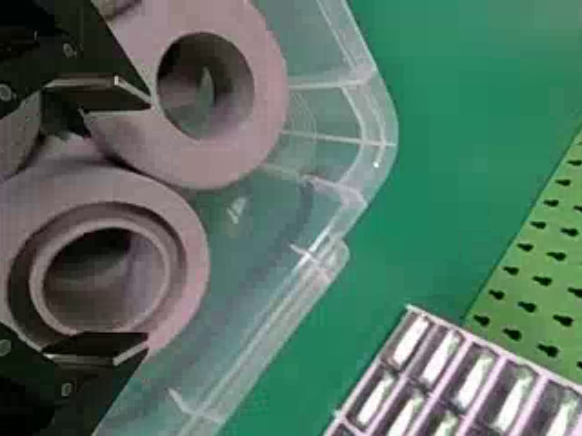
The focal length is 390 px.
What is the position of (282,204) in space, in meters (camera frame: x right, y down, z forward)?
(-0.005, -0.009, 0.249)

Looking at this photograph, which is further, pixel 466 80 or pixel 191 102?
pixel 466 80

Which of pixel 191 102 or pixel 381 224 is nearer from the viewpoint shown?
pixel 191 102

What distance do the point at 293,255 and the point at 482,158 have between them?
437 mm

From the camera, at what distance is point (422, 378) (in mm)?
428

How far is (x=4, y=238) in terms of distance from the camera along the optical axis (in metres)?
0.158

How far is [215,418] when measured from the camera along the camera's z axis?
0.644ft

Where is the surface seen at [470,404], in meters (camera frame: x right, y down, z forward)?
(0.184, 0.193, 0.386)

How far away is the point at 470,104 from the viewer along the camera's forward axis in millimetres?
493

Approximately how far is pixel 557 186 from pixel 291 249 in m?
0.655

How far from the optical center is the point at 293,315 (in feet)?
0.697

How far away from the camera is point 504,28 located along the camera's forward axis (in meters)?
0.500

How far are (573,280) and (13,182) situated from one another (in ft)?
2.173

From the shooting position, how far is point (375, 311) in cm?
47.4

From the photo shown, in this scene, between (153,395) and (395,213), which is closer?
(153,395)

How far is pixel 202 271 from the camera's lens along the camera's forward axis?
0.686ft

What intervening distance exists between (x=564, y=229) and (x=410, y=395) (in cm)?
40.4

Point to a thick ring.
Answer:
[251,137]
